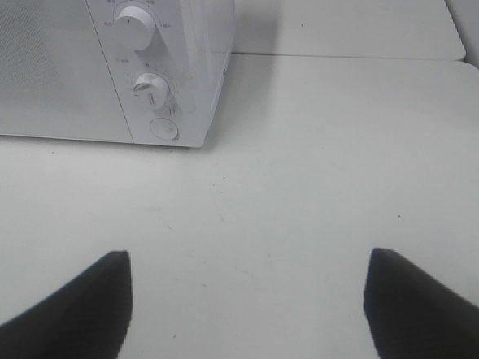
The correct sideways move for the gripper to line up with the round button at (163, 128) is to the left.
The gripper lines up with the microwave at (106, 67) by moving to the left.
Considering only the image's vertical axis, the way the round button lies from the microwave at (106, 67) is down.
